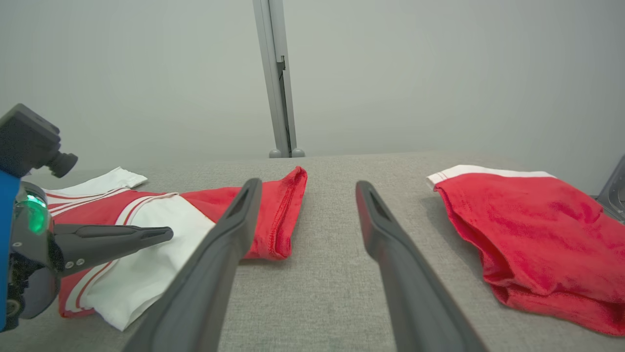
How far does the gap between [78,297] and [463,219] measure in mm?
333

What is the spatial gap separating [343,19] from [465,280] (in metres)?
0.547

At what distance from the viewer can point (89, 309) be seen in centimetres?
18.4

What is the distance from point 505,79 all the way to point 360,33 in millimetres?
375

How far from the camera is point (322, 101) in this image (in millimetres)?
624

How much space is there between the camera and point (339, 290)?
0.194m

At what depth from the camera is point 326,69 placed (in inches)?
22.92

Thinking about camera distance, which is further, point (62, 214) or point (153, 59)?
point (153, 59)

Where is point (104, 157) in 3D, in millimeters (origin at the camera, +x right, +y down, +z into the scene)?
(-676, -52, 758)

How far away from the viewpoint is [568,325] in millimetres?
160

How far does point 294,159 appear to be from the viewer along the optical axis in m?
0.417

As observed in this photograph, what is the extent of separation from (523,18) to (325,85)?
1.502 feet

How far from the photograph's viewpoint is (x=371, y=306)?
0.183 meters

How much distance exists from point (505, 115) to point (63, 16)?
1152mm

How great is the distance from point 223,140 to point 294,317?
2.011ft

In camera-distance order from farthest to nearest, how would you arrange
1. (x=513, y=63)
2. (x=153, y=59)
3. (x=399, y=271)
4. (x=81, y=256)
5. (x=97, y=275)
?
(x=153, y=59) → (x=513, y=63) → (x=97, y=275) → (x=81, y=256) → (x=399, y=271)

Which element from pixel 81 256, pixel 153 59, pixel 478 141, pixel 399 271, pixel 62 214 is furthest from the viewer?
pixel 478 141

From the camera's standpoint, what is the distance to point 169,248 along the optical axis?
0.686 feet

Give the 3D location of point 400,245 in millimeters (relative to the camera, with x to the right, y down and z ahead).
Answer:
(27, 22, 73)

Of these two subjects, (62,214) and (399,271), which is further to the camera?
(62,214)

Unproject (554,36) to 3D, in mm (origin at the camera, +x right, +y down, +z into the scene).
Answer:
(554, -311, 508)

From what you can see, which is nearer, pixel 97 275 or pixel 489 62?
pixel 97 275

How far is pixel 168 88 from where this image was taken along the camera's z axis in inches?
24.84
